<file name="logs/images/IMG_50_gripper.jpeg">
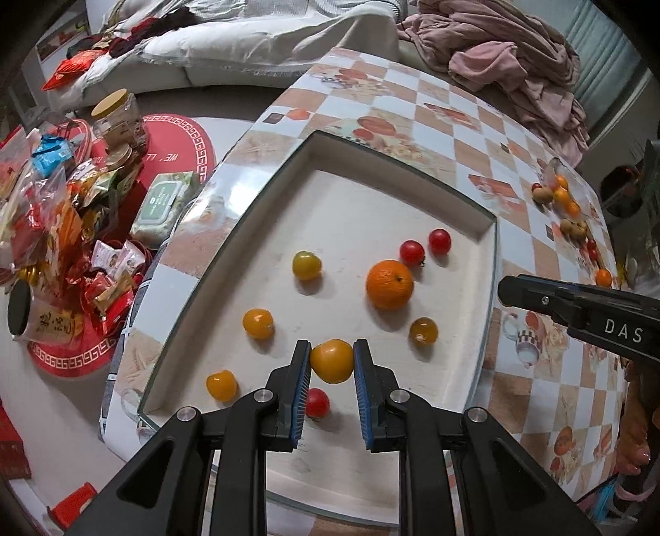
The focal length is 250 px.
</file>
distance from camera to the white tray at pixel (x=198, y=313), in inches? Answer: 6.6
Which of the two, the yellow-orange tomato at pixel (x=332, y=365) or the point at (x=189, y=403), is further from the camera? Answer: point at (x=189, y=403)
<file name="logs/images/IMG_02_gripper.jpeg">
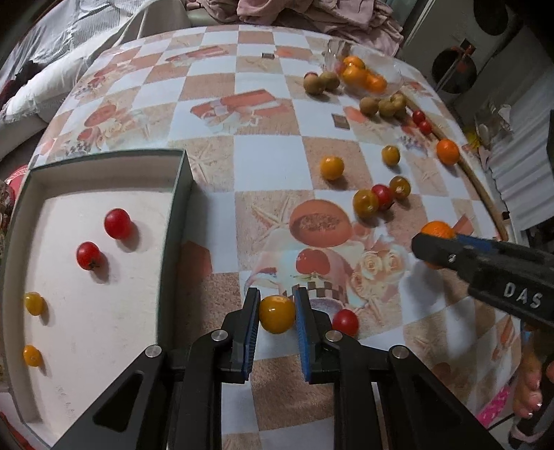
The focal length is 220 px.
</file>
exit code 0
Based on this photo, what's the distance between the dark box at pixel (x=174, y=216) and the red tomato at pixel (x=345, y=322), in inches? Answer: 5.2
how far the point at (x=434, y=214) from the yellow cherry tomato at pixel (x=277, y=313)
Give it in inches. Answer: 8.3
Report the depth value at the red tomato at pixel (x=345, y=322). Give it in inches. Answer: 5.2
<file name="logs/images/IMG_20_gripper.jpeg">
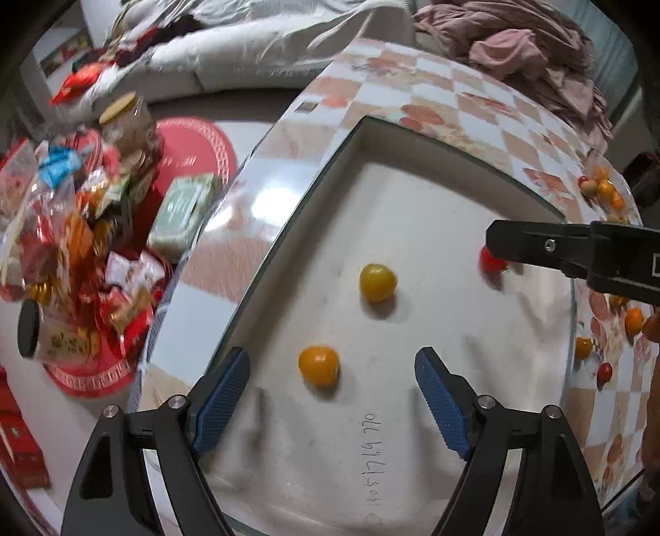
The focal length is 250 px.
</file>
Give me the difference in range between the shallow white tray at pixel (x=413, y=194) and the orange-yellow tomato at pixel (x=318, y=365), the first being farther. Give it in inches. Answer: 2.6
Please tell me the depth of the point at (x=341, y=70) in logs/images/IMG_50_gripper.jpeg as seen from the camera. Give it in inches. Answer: 13.6
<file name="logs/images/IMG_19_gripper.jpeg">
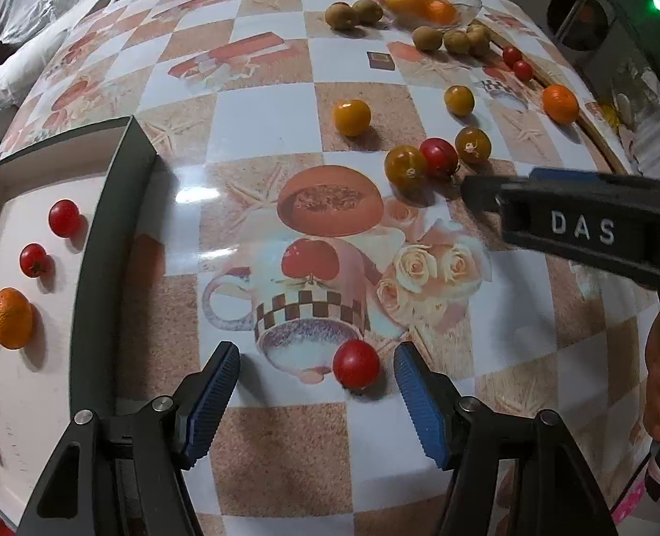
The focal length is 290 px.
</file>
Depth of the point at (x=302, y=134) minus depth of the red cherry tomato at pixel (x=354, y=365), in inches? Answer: 1.8
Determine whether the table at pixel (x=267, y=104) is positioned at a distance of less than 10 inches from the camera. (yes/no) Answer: yes
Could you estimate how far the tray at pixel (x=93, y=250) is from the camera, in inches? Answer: 3.8
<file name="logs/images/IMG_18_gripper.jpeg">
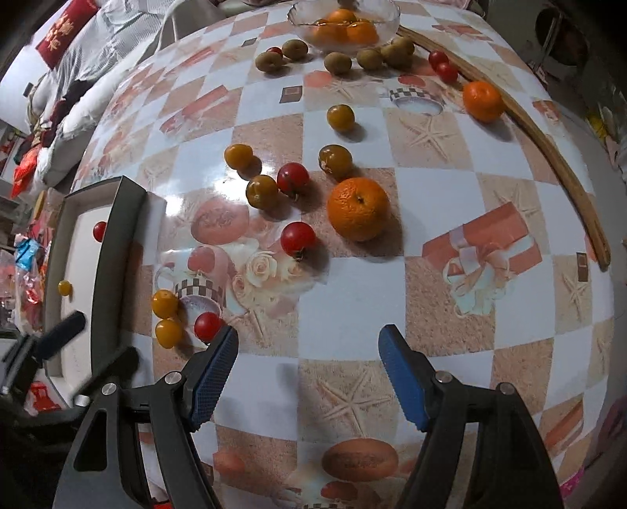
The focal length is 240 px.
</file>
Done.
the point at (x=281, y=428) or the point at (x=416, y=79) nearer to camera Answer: point at (x=281, y=428)
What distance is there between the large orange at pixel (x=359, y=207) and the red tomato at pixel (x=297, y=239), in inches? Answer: 1.5
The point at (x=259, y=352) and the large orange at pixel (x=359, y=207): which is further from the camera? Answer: point at (x=259, y=352)
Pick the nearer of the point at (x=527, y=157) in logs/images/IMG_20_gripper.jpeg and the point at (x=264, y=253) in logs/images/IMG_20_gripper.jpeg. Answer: point at (x=264, y=253) in logs/images/IMG_20_gripper.jpeg
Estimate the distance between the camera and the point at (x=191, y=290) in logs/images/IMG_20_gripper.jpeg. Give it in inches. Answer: 6.2
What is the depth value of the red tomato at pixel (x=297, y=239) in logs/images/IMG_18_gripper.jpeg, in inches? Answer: 5.4
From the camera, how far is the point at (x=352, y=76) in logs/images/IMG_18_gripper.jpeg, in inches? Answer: 6.8
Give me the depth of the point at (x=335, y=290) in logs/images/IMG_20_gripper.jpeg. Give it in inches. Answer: 6.2
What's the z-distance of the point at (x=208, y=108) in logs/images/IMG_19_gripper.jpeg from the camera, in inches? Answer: 6.2
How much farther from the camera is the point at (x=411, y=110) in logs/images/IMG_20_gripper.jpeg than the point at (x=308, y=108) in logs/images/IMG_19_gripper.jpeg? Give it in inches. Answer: 3.2
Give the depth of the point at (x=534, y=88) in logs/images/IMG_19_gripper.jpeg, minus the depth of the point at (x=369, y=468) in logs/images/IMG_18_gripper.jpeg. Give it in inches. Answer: 3.0
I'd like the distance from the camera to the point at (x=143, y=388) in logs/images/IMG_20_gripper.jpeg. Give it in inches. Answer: 5.2
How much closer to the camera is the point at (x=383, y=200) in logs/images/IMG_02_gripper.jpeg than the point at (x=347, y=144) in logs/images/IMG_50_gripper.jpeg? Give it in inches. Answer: 2.0
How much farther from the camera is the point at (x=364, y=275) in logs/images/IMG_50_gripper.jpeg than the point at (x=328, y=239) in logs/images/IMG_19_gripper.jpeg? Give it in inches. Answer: 2.7
